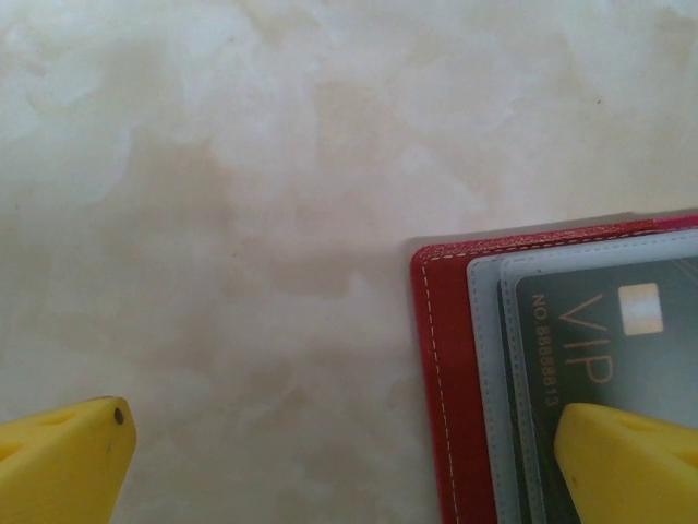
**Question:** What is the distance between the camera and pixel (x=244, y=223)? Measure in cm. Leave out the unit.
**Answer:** 10.6

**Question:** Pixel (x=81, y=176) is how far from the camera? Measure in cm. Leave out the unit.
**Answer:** 10.7

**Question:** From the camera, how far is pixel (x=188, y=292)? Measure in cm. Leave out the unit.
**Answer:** 10.6

